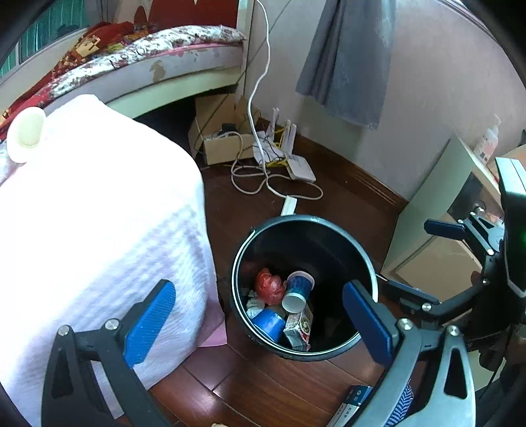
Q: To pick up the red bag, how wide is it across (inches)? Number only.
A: 2.9
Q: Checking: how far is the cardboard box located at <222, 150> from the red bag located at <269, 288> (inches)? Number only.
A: 22.0
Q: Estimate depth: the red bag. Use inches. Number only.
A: 16.6
